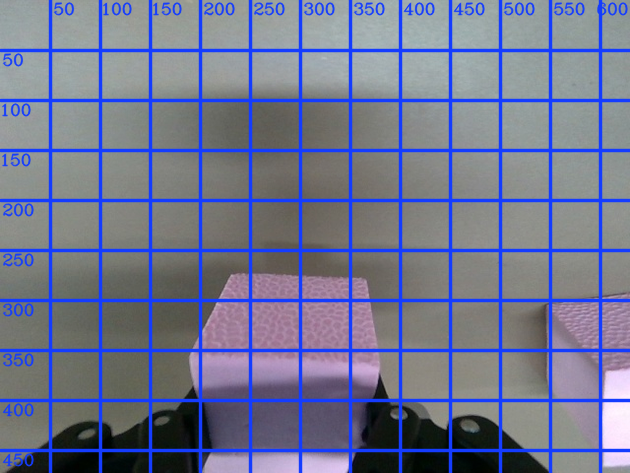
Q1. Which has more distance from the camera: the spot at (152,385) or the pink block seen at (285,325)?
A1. spot at (152,385)

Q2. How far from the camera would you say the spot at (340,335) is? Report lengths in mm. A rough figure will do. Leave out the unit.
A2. 131

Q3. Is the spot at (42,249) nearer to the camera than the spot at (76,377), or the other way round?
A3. spot at (42,249)

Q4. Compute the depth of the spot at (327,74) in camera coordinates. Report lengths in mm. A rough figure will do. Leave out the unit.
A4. 191

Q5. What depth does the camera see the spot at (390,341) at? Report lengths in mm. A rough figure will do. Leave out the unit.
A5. 247

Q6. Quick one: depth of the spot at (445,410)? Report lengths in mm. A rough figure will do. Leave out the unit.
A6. 265

